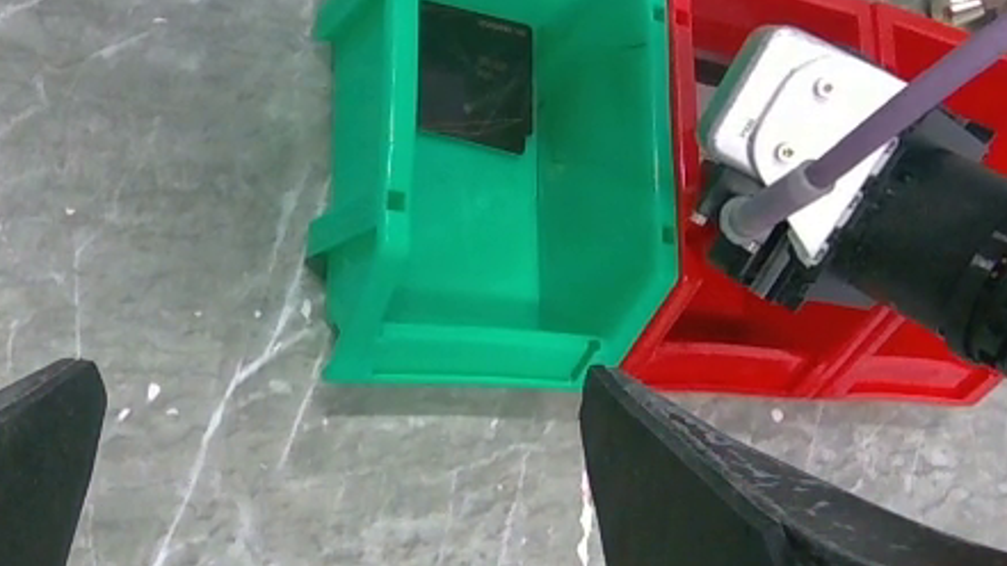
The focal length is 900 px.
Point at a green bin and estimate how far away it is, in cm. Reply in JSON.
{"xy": [501, 259], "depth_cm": 39.2}
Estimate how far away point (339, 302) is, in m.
0.332
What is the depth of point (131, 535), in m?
0.314
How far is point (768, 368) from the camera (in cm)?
39.2
